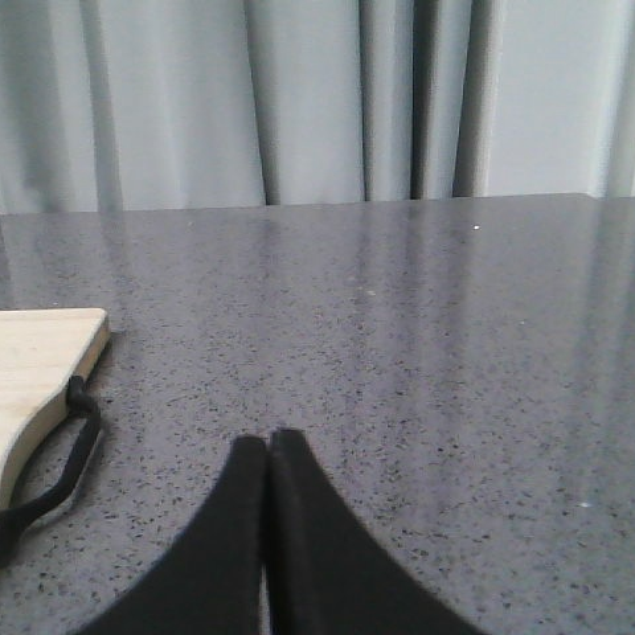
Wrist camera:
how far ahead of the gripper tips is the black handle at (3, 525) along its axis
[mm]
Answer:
90mm
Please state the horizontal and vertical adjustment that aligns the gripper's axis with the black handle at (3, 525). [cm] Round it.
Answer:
9cm to the left, 8cm down
